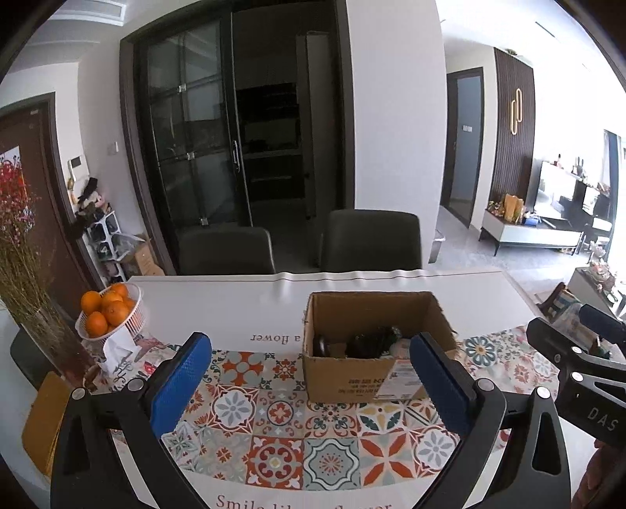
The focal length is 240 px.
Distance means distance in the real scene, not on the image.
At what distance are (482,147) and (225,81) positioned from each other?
2.708 metres

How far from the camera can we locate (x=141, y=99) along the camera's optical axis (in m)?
1.085

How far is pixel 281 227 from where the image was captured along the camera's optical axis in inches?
108.47

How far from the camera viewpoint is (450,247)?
2.262m

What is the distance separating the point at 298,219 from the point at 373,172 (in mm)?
1638

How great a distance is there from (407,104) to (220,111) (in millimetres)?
1164

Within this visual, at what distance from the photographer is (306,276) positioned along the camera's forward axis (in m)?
0.739

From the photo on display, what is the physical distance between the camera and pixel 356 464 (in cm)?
28.9

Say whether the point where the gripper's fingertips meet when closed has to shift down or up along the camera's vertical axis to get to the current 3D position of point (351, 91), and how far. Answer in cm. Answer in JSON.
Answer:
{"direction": "up", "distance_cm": 101.4}

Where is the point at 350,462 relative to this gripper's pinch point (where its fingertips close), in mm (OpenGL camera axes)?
(67, -288, -165)

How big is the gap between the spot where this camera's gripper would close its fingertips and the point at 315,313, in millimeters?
333

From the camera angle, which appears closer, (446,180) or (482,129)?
(482,129)

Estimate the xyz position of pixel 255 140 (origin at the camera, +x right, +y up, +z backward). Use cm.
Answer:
(-78.0, 177.6, -301.8)

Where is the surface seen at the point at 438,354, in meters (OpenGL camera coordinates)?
(0.054, -0.037, -0.086)

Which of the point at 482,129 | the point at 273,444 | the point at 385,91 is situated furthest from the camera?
the point at 482,129

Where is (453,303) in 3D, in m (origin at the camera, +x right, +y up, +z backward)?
(0.401, -0.105, -0.585)

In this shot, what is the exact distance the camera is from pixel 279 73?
2.483 meters

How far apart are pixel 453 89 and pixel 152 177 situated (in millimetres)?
3940

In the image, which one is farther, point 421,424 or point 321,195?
point 321,195

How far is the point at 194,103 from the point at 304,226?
71.56 inches

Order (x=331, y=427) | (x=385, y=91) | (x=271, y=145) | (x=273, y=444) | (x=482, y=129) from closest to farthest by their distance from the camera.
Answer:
(x=273, y=444) < (x=331, y=427) < (x=385, y=91) < (x=482, y=129) < (x=271, y=145)

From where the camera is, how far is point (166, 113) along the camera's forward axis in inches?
47.17

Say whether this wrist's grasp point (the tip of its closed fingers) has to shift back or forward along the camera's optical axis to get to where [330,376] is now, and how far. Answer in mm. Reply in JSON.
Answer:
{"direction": "forward", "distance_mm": 200}

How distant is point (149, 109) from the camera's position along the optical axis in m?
1.146

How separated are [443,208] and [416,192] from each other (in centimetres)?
231.9

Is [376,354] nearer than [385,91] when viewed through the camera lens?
Yes

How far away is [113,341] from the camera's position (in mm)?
355
